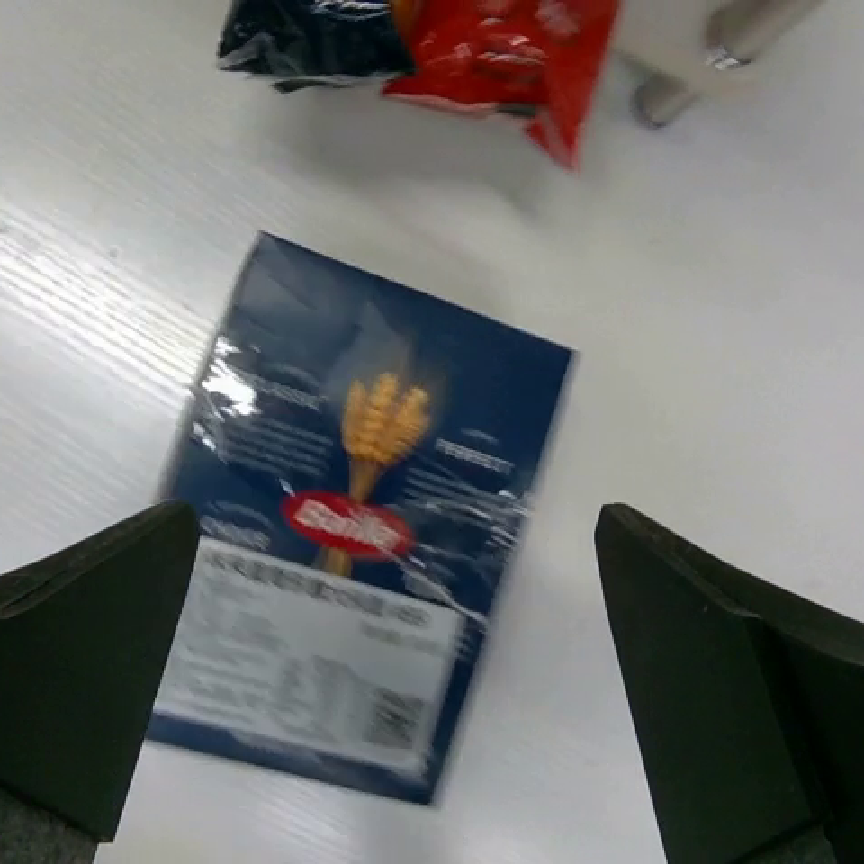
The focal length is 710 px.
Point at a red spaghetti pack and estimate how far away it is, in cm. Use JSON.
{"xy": [519, 58], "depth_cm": 26.9}
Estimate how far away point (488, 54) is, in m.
0.27
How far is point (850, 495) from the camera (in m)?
0.42
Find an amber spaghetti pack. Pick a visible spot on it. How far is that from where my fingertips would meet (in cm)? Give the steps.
Where the fingertips would meet: pixel (393, 517), depth ≈ 14.9 cm
Amber spaghetti pack: pixel (371, 422), depth ≈ 28.2 cm
Forward = object depth − fingertip depth = 28.2 − 14.9 = 13.3 cm
Right of the fingertips ≈ -1.4 cm
Down from the fingertips ≈ -2.1 cm
Total distance = √(forward² + right² + down²) = √(13.3² + (-1.4)² + (-2.1)²) = 13.5 cm
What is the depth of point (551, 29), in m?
0.27
